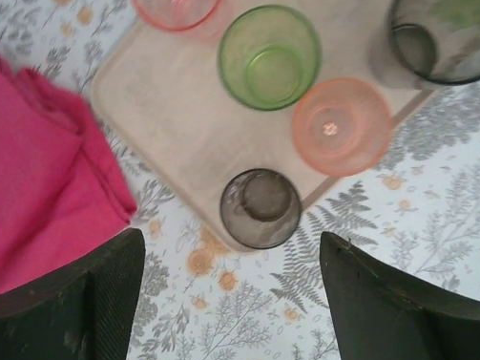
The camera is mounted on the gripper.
Would you say the tray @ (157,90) is left or right of the gripper? Left.
How far the fingers are from the floral cloth @ (234,337)? No need to be exact. 0.33m.
what's the forward distance to the tray from the fingertips along the tool axis
No need to be exact. 0.27m.
